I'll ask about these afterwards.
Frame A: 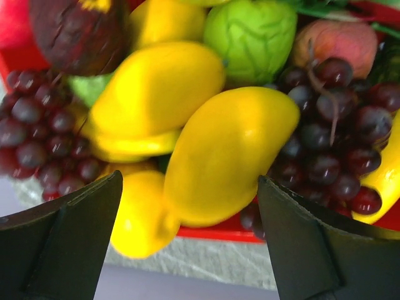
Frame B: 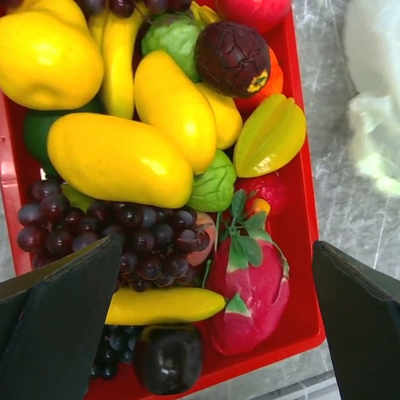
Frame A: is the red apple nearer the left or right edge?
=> left
